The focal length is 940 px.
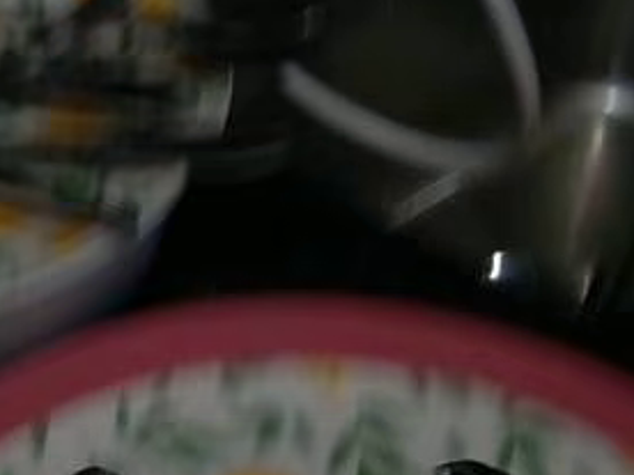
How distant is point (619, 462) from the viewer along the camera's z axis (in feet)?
0.652

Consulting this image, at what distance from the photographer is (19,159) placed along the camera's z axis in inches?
8.87

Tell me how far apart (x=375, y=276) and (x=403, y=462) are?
83 mm

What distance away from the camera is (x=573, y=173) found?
0.676 metres

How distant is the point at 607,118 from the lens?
716 millimetres

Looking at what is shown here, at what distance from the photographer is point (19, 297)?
0.638 ft

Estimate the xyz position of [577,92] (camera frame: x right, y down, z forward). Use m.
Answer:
(0.191, -0.106, 0.724)

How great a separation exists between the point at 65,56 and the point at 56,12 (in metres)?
0.027

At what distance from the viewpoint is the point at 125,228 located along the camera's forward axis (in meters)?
0.209

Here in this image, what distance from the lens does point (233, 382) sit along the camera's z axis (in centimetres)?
21.4

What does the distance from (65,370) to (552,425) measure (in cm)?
11.0

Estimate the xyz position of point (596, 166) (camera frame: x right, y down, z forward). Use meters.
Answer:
(0.193, -0.049, 0.680)

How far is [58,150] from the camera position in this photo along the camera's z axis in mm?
227

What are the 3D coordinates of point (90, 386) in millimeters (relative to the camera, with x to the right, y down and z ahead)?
(-52, 34, 208)

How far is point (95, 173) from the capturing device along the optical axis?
22.4 centimetres
